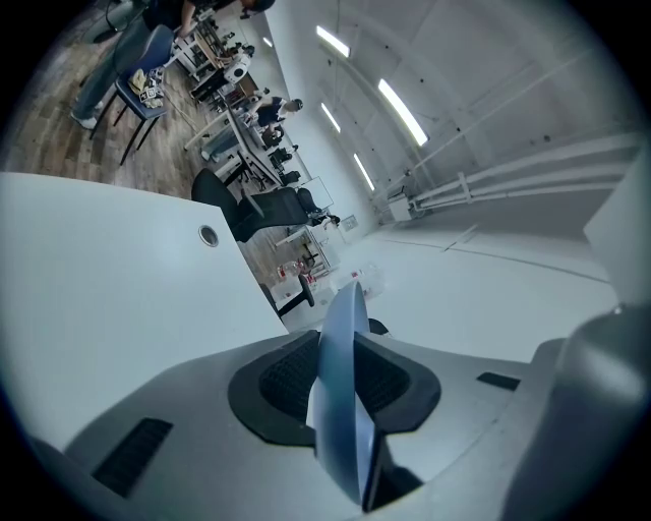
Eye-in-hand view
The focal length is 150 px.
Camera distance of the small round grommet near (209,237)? 0.34 m.
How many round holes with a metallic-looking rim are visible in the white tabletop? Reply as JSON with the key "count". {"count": 1}
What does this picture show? A tilted fisheye view from a gripper holding a thin bluish disc-like object beside a white table, in a workshop-like room with people, desks and chairs in the background.
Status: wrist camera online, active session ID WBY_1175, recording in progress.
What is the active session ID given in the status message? WBY_1175
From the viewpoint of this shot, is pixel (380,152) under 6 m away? Yes.
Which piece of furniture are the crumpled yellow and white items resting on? They are resting on the seat of a blue chair.
